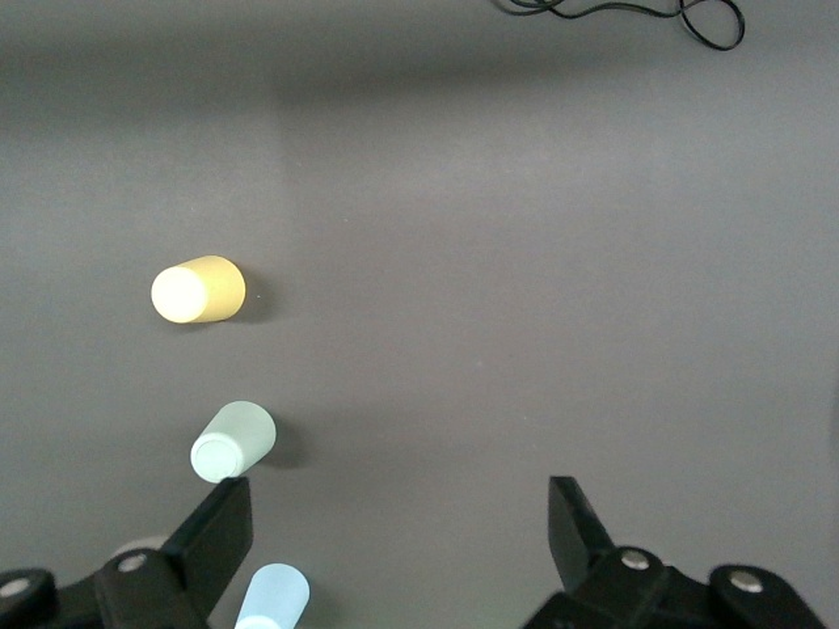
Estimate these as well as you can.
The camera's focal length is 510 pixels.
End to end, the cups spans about 10.5 cm.
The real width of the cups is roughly 6.5 cm.
